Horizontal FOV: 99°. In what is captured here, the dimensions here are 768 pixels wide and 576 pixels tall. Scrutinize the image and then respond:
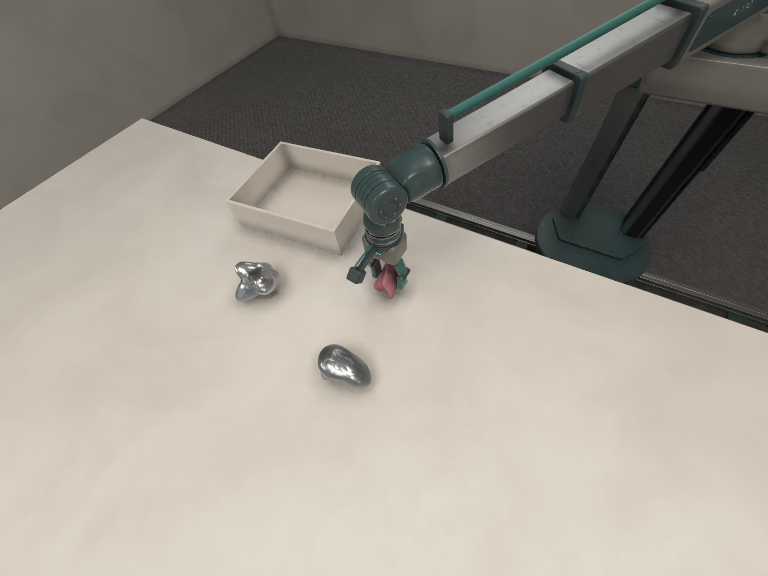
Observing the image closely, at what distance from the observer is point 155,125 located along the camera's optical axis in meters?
1.24

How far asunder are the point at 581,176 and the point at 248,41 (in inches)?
134.53

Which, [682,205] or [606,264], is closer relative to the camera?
[606,264]

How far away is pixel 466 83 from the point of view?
2.57 m

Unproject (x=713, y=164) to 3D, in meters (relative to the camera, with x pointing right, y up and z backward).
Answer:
(1.871, 0.701, -1.866)

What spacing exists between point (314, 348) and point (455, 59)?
2.94m

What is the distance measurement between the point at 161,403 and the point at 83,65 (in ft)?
9.36

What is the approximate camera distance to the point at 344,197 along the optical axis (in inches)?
36.39

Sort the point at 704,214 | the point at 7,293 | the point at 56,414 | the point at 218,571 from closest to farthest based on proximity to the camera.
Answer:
1. the point at 218,571
2. the point at 56,414
3. the point at 7,293
4. the point at 704,214

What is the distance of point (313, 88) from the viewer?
108.22 inches

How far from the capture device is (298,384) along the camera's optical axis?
0.65 meters

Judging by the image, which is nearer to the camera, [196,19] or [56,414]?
[56,414]

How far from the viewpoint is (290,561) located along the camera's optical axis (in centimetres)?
50.3

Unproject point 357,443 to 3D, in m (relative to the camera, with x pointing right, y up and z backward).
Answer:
(-0.047, -0.276, -0.584)

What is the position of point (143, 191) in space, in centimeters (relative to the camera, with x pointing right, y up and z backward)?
(-75.5, 30.3, -103.1)

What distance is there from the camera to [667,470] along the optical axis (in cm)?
52.2

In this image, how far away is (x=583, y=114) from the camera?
2.23 m

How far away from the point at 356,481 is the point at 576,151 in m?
2.25

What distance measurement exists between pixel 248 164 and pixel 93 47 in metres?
2.32

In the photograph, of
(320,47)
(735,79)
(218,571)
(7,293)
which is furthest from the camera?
(320,47)

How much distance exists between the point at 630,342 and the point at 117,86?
344.4cm

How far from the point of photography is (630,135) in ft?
6.78

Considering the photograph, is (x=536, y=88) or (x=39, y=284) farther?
(x=39, y=284)
